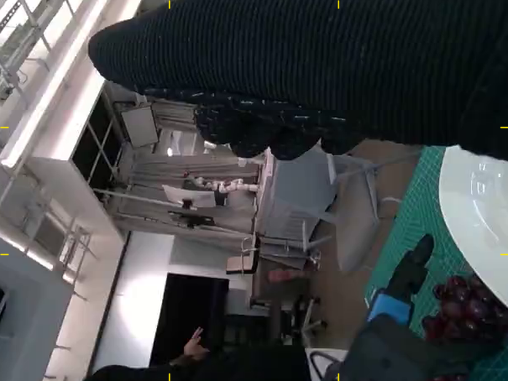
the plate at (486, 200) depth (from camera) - 9.7 inches
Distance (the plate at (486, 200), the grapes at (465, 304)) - 5.6 inches
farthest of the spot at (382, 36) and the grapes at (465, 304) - the grapes at (465, 304)
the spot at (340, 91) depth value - 2.7 inches
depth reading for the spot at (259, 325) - 133.7 inches
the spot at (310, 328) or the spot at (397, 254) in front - the spot at (397, 254)
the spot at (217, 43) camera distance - 2.9 inches
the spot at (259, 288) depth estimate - 130.8 inches
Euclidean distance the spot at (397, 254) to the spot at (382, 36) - 22.2 inches
